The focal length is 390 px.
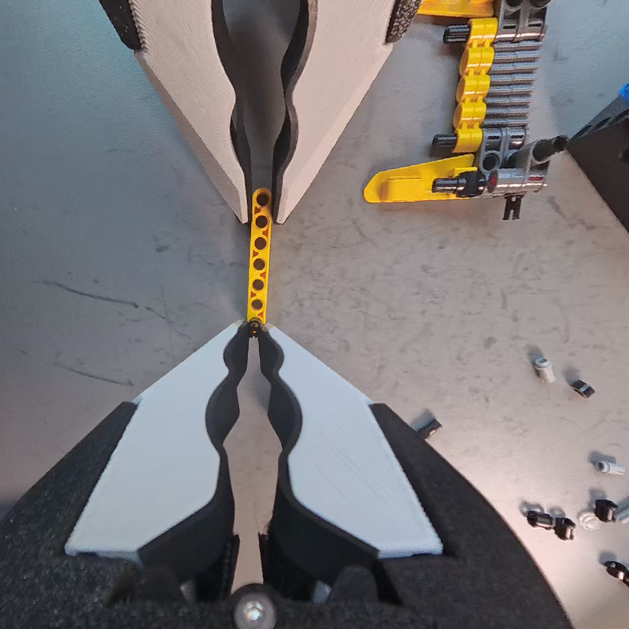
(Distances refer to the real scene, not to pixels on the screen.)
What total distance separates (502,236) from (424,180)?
41 mm

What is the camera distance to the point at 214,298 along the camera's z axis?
164 mm

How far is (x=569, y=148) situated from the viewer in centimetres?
16.4

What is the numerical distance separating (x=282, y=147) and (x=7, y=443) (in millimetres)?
185

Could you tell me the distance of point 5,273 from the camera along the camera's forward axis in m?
0.15

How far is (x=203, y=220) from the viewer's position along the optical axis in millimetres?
159

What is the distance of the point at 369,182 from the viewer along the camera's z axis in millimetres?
161

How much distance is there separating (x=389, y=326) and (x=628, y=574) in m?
0.17

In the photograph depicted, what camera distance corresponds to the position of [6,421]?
0.535 ft

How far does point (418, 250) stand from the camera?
0.551 feet

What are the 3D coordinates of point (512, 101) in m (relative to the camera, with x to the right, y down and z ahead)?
(0.065, -0.071, 0.155)

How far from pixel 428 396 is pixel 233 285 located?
0.10 metres

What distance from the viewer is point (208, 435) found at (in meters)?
0.08

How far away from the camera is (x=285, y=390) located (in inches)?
3.89

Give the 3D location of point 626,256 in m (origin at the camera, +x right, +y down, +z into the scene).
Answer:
(0.119, -0.020, 0.175)

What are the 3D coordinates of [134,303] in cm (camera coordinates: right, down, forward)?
(-7.9, -0.4, 16.1)

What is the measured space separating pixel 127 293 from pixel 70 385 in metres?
0.05
